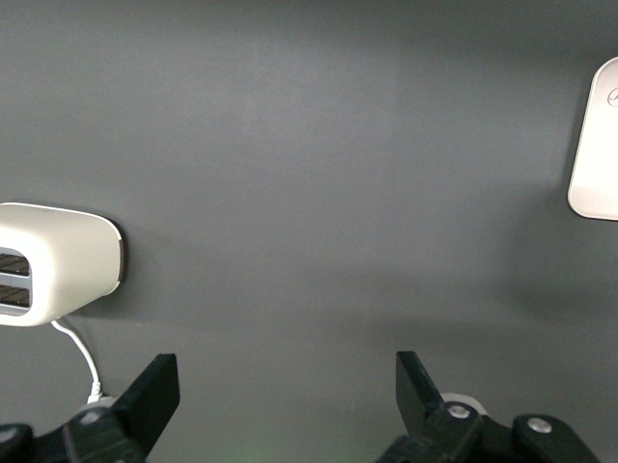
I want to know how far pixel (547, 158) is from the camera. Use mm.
approx. 541 millimeters
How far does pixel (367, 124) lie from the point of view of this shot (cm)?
approx. 55.3 centimeters
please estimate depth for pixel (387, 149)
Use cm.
approx. 55.7 centimeters
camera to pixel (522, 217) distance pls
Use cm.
approx. 55.8 centimeters
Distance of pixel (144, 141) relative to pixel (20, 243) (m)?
approx. 0.225 meters
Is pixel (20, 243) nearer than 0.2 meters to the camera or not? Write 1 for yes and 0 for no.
0
